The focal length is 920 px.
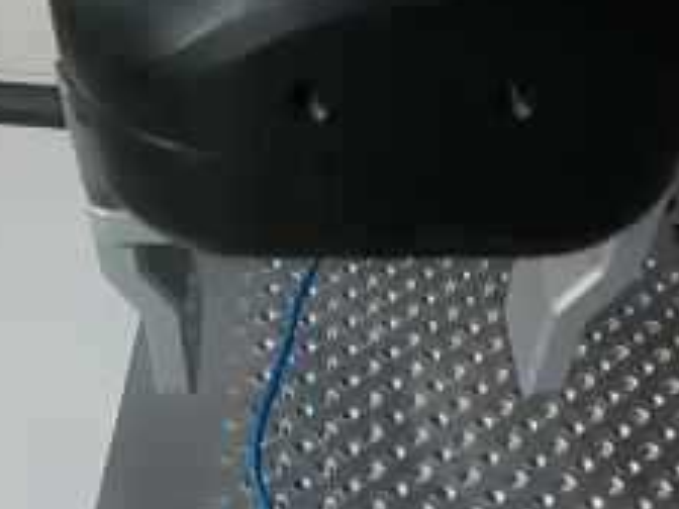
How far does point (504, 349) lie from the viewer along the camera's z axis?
0.447 meters

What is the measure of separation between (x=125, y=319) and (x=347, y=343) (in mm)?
121

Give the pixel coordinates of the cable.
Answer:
(265, 419)

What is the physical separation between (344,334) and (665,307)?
0.168 meters

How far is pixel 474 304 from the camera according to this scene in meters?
0.472

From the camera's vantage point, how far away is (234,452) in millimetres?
388

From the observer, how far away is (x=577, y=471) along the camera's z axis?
395mm

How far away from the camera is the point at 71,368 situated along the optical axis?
17.61 inches

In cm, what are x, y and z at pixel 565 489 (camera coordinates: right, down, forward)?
(9.6, 10.0, 39.2)

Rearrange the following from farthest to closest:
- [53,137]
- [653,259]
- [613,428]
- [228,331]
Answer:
[53,137], [653,259], [228,331], [613,428]

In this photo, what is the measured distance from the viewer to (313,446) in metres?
0.392

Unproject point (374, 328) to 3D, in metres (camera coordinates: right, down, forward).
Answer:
(0.017, 0.036, 0.451)

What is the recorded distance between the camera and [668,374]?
44.4 centimetres

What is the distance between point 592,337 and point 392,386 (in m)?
0.108

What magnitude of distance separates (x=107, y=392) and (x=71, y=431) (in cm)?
2.8

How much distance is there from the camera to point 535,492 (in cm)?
38.4

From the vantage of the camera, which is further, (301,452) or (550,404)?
(550,404)
